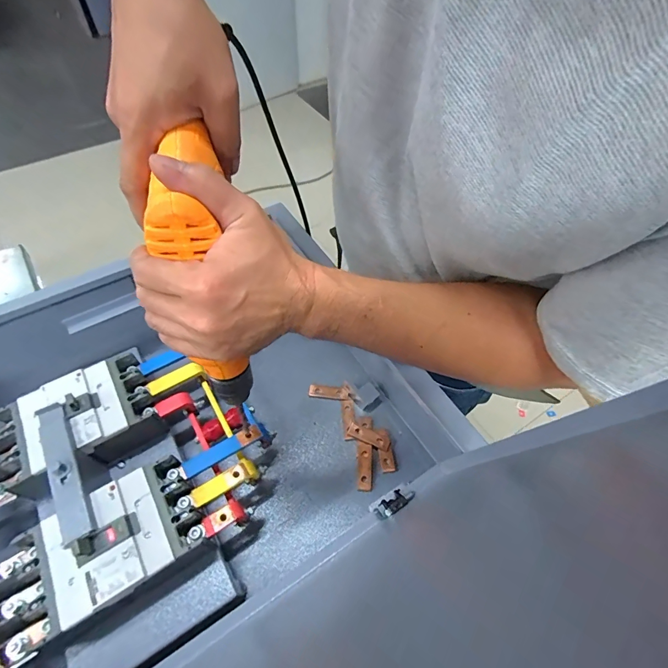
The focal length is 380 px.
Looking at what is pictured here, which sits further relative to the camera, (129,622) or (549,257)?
(129,622)

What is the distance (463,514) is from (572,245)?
486 mm

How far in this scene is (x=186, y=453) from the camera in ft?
1.75

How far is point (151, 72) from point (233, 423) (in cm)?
39.5

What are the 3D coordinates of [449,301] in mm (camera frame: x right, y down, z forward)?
(87, -25, 290)

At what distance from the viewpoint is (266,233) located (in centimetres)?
24.4

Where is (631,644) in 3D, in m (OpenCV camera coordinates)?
(0.251, 0.262, 0.323)

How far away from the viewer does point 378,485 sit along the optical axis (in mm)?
512

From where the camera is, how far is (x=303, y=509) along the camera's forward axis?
49.8 cm

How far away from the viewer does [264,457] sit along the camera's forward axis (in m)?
0.53

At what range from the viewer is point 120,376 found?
1.583 ft

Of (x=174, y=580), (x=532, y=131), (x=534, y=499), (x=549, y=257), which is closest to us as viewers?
(x=532, y=131)

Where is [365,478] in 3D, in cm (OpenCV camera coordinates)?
(4.2, 19.5, 51.5)

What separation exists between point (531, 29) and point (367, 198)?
0.497 ft

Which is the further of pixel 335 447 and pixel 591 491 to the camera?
pixel 335 447

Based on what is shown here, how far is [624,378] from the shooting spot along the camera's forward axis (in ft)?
0.74

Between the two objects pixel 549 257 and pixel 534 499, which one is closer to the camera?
pixel 549 257

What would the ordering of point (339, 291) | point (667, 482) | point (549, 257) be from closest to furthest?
point (549, 257) → point (339, 291) → point (667, 482)

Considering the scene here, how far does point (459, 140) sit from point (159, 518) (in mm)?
421

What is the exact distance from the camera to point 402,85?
219 millimetres

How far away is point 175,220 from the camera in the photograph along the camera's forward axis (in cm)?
22.2

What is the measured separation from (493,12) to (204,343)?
0.23 meters

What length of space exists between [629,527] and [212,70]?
53.2 centimetres
